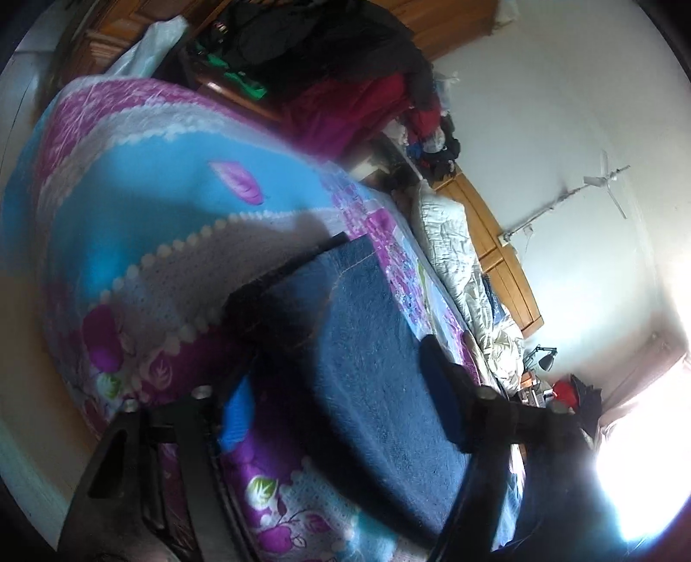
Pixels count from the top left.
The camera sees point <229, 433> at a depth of 0.06 m.
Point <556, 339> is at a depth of 1.57 m.
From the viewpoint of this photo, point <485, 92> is 1.44 m away.
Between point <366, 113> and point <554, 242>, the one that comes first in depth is point <366, 113>.
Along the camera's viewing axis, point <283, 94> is 0.70 m out.
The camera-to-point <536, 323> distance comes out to 1.55 m.
